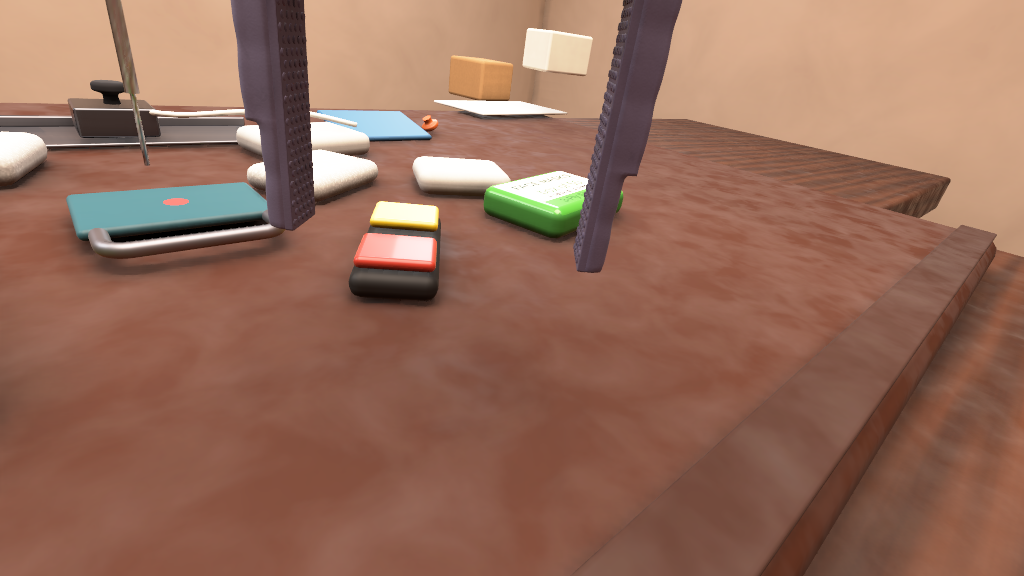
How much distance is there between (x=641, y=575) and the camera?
0.157 m

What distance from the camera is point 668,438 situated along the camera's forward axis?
0.226m

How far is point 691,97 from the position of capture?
242.2 cm

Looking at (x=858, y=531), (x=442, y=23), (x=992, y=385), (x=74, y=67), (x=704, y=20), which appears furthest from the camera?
(x=442, y=23)

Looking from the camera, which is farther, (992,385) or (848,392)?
(992,385)

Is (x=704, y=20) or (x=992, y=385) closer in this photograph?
(x=992, y=385)

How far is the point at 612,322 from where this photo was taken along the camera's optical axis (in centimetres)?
31.7

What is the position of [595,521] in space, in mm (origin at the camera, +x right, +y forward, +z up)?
(31, 181, -87)

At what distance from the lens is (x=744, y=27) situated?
2179 mm

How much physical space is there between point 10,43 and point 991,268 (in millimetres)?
2620

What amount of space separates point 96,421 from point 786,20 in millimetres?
2570

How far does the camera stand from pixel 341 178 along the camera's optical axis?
0.460 metres

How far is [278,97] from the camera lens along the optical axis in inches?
7.36

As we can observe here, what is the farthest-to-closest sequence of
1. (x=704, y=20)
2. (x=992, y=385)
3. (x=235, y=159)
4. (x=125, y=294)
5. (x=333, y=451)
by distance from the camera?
(x=704, y=20) → (x=235, y=159) → (x=992, y=385) → (x=125, y=294) → (x=333, y=451)

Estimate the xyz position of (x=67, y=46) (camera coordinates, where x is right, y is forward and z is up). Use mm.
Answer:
(-1544, 1693, 839)

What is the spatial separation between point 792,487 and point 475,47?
296.0 cm

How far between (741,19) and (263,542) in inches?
103.88

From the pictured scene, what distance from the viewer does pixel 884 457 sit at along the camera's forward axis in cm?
30.2

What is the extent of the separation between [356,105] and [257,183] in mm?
2237

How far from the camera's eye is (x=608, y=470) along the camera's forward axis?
204mm

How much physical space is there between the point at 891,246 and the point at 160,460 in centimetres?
69.3

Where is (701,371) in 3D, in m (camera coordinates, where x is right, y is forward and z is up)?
(0.109, 0.280, -0.048)

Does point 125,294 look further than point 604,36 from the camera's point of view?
No
